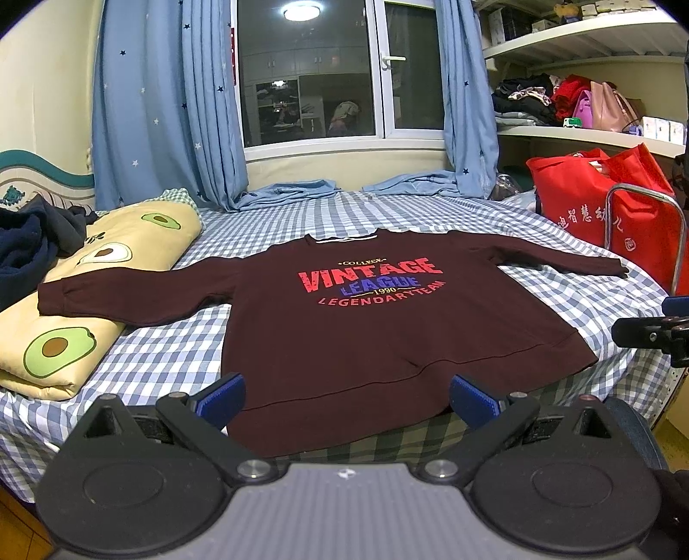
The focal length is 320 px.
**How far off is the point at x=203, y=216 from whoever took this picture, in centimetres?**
140.2 centimetres.

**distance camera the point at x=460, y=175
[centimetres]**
145.0 centimetres.

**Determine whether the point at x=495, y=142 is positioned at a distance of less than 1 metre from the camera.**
No.

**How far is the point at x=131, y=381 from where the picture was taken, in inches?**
12.5 inches.

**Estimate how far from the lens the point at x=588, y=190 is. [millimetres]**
685 millimetres.

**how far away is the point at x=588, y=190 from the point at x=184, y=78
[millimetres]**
1825 millimetres.

